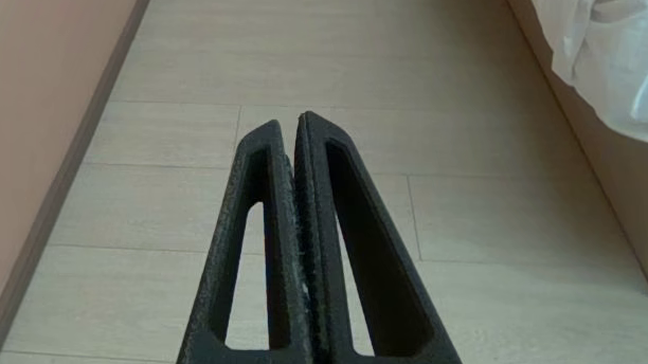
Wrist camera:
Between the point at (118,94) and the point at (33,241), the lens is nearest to the point at (33,241).
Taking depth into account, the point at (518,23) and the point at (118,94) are 3.0 feet apart.
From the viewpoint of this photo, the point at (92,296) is 3.1 feet away.
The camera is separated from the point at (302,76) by 4.6 feet.
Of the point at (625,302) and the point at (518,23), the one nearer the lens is the point at (625,302).
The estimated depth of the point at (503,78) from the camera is 4.7 feet.
